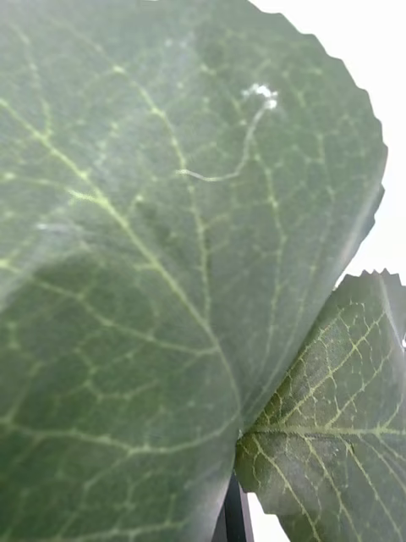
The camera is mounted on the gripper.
How far back from the lens is pixel (323,18) (centimeters)? Round it.
Answer:
24 cm
How far back from the lens is pixel (303,1) (centimeters)? Round it.
Answer:
24 cm
How far back from the lens is pixel (336,5) (centimeters)? Round it.
Answer:
24 cm
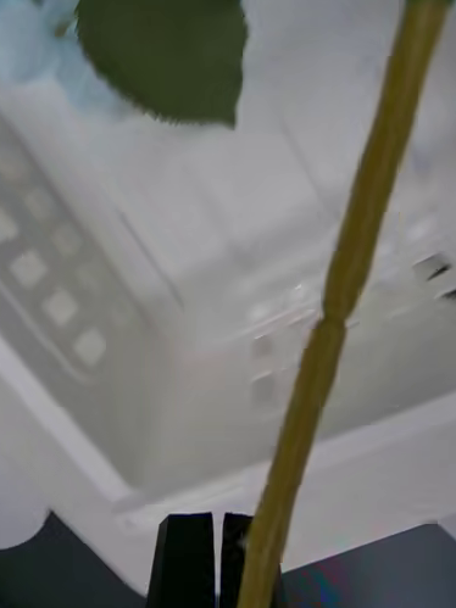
How far back from the lens is pixel (179,236) (centimeters)? Round it.
Answer:
29 cm
How far back from the lens is pixel (146,462) (centimeters)? Round it.
Answer:
26 cm
How far back from the lens is pixel (411,219) (centimeters)? Round it.
Answer:
27 cm
